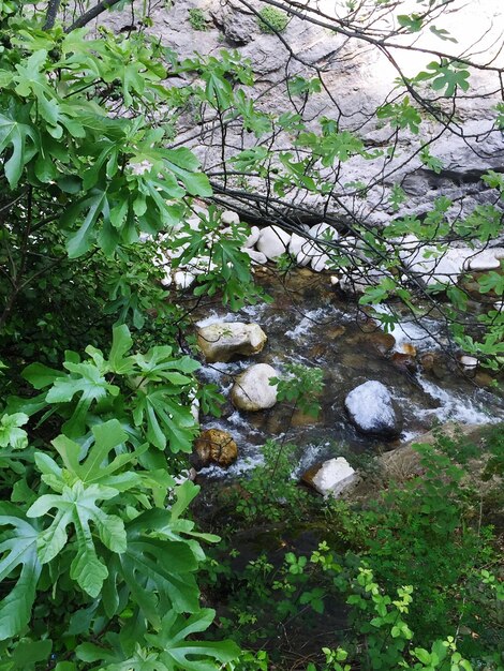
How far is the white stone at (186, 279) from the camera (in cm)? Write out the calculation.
Edge pixels: (173, 279), (195, 279)
Actual size ≈ 31.2 cm
Apparent size = 195 − 173 = 22 px
Focal length ≈ 490 px
Depth = focal length × actual size ÷ apparent size = 490 × 31.2 ÷ 22 = 694.9 cm
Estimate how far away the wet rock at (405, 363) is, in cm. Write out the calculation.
Edge pixels: (390, 359), (416, 367)
Actual size ≈ 37.7 cm
Apparent size = √((416 − 390)² + (367 − 359)²) = 27 px
Depth = focal length × actual size ÷ apparent size = 490 × 37.7 ÷ 27 = 684.2 cm
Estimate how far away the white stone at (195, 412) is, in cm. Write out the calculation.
Edge pixels: (195, 398), (195, 422)
Actual size ≈ 24.1 cm
Apparent size = 422 − 398 = 24 px
Depth = focal length × actual size ÷ apparent size = 490 × 24.1 ÷ 24 = 492.0 cm
